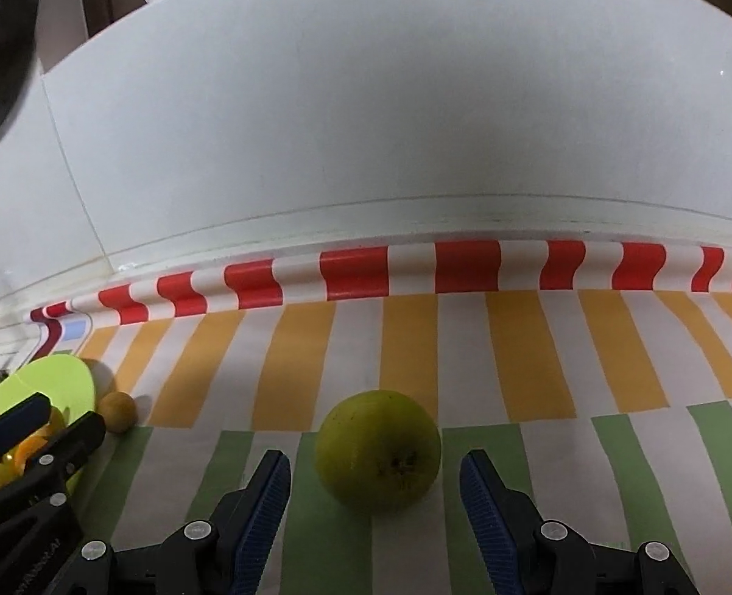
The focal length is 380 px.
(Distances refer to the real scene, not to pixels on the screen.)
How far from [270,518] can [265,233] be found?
0.217m

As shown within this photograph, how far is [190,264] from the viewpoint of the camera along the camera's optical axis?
10.66 inches

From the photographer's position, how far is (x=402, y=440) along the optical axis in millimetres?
124

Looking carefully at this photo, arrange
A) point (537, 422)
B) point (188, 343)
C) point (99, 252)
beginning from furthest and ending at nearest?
point (99, 252), point (188, 343), point (537, 422)

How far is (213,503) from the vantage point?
0.491 feet

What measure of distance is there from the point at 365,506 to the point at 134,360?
225 millimetres

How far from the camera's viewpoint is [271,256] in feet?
0.842

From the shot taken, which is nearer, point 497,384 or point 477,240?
point 497,384

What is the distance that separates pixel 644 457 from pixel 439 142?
0.215 meters

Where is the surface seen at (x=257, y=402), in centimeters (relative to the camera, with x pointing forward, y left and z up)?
(20.1, 6.2, -5.8)

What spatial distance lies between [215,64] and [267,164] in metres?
0.082

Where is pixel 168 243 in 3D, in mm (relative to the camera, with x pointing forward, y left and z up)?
(278, 161, 49)

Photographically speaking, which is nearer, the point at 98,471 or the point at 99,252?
the point at 98,471

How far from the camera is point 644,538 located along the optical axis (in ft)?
0.334

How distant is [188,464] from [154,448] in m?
0.031

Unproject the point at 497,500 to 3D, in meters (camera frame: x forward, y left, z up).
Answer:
(0.076, -0.032, -0.048)

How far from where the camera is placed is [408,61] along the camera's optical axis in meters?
0.194

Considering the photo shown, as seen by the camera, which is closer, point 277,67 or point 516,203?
point 277,67

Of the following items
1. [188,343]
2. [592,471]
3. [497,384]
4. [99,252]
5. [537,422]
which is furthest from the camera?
[99,252]

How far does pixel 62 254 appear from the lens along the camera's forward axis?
0.285m

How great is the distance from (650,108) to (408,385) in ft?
0.835

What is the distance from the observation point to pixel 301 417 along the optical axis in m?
0.188

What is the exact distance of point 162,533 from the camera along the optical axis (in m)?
0.136
